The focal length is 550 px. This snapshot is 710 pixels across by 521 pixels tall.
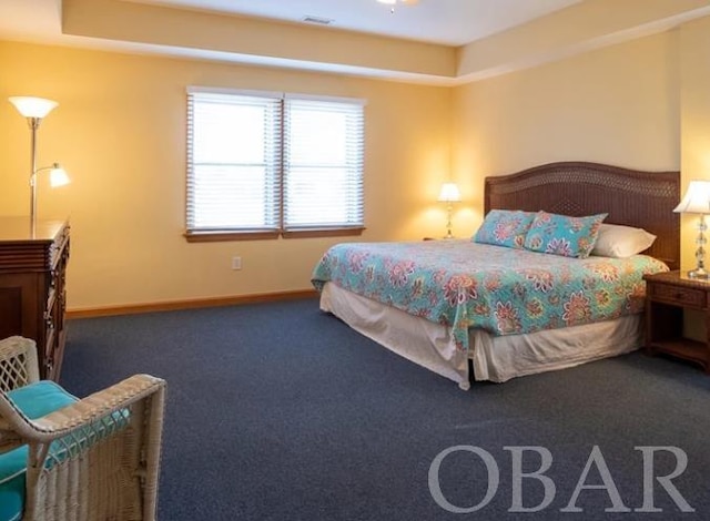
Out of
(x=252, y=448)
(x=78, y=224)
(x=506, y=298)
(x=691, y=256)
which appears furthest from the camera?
(x=78, y=224)

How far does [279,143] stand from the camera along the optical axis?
568 centimetres

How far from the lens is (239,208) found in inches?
220

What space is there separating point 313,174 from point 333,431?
3685 millimetres

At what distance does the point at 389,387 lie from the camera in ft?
10.8

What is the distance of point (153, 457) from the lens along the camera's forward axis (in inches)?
61.4

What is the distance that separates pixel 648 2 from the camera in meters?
3.99

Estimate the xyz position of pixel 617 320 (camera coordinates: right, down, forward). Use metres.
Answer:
(1.85, 0.43, 3.90)

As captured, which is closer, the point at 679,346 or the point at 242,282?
the point at 679,346

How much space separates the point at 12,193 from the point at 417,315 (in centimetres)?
359

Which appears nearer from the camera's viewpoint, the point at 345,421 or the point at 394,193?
the point at 345,421

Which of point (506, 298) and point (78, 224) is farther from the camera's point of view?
point (78, 224)

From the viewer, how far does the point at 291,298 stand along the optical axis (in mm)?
5879

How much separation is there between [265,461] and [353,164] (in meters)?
4.19

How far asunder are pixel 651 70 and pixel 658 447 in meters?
3.11

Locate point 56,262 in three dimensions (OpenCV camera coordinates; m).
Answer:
(-1.52, 0.01, 2.79)

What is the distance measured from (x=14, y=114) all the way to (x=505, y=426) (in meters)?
4.56

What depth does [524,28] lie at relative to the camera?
16.2 ft

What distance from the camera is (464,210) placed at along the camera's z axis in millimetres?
6473

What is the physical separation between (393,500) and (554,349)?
192 centimetres

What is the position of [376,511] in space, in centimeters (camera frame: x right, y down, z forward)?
(8, 92, 202)

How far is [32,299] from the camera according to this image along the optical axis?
2322mm

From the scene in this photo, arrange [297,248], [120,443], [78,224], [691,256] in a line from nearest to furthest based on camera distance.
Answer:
1. [120,443]
2. [691,256]
3. [78,224]
4. [297,248]
